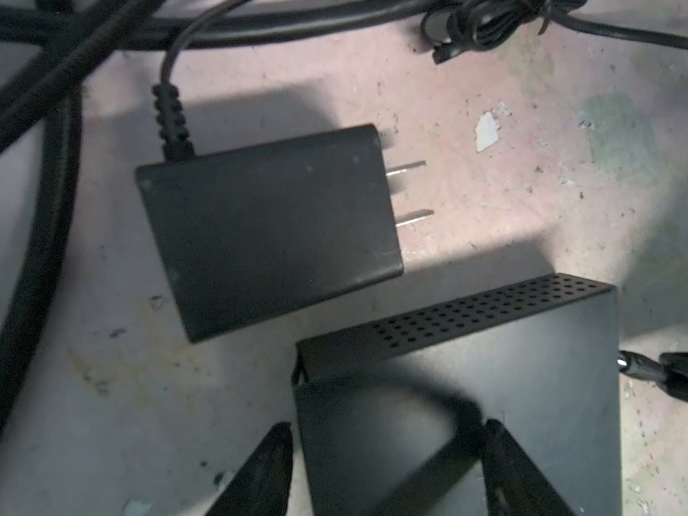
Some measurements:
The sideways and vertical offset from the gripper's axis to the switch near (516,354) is 1.5 in right and 0.6 in up.
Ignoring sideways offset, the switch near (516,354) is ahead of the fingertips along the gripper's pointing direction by 0.4 in.
